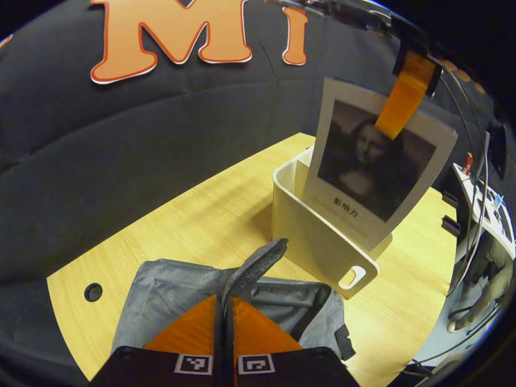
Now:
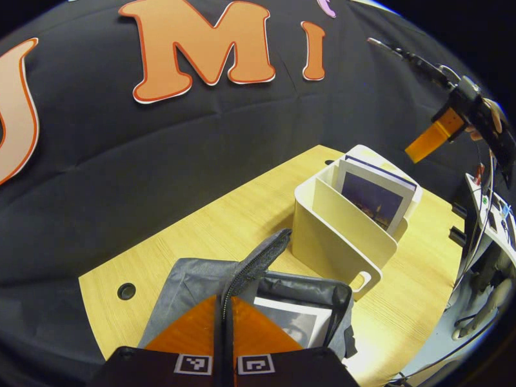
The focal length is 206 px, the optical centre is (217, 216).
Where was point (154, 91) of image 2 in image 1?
[114, 71]
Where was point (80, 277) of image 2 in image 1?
[48, 278]
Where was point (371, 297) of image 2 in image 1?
[365, 294]
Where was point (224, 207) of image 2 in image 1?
[197, 197]
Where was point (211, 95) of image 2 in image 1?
[179, 74]
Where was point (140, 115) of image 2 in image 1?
[98, 97]
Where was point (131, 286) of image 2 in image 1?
[98, 287]
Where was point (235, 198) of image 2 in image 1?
[209, 188]
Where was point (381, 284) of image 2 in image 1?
[377, 279]
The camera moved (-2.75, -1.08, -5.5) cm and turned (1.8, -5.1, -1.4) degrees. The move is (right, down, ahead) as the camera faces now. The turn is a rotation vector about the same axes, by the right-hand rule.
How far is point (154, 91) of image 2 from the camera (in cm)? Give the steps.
In image 1: (114, 71)
Lens distortion: too large to triangulate
Depth ~ 31.7 cm
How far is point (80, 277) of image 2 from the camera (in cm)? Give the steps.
In image 1: (48, 278)
Lens distortion: too large to triangulate
Depth ~ 52.6 cm
